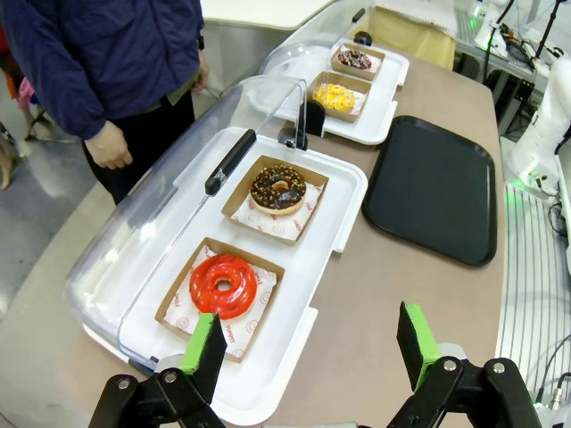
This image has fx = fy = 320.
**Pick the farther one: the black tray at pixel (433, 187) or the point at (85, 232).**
The point at (85, 232) is further.

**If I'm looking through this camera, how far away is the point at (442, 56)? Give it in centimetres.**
121.6 cm.

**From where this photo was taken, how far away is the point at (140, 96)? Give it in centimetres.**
Approximately 62.5 cm.

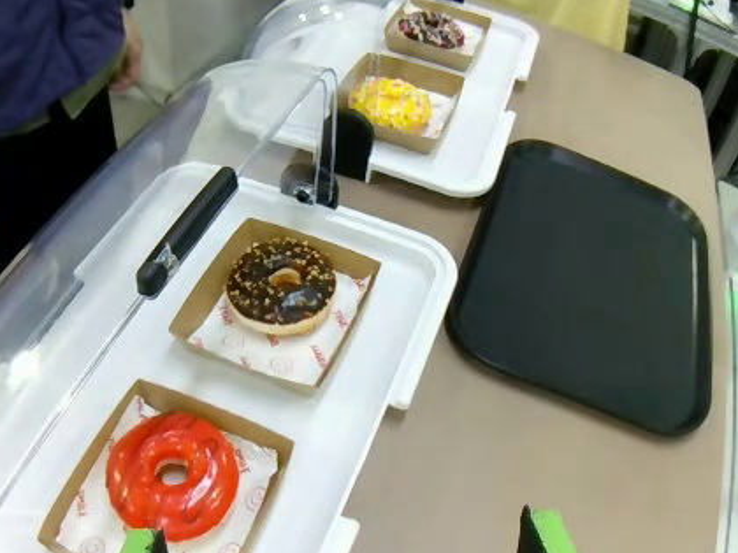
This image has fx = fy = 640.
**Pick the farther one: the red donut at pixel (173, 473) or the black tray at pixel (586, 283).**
The black tray is further.

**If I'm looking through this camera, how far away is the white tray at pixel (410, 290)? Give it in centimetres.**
57.9 cm.

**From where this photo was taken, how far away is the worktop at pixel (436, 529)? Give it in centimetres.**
Approximately 44.3 cm.

